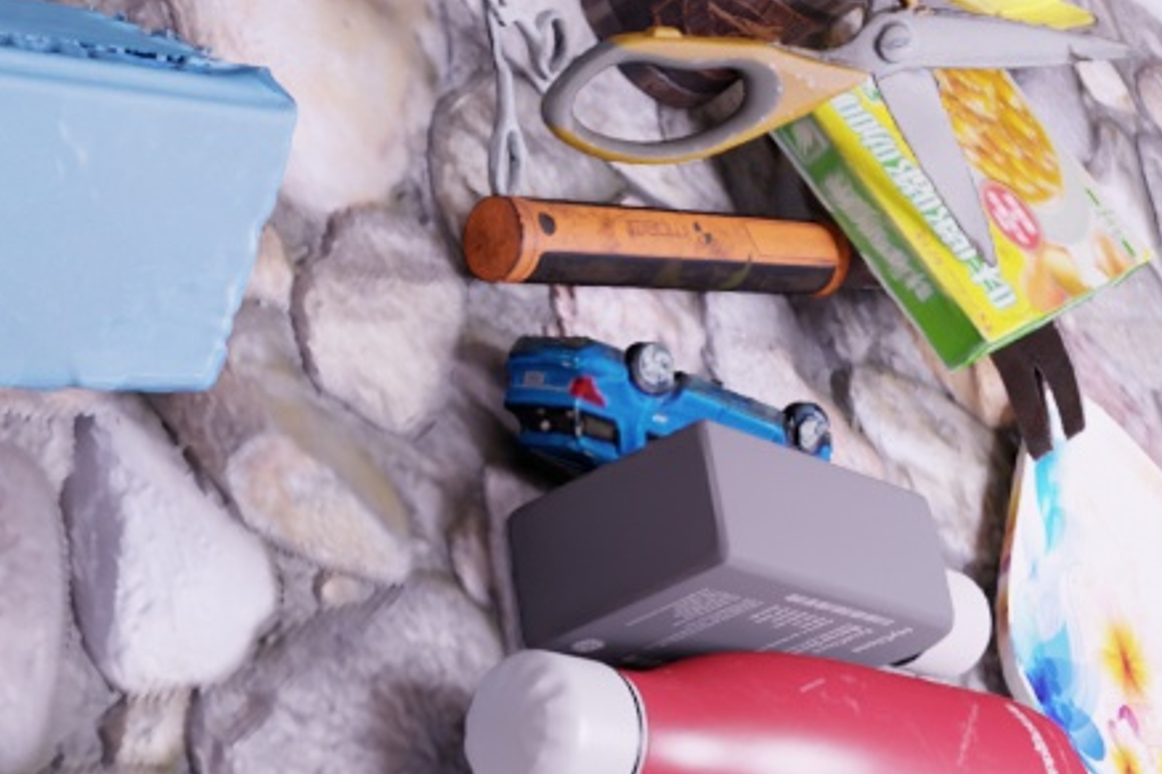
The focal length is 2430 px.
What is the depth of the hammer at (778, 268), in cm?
89.7
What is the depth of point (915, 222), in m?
0.949
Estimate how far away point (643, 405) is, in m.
0.771
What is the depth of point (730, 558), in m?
0.750
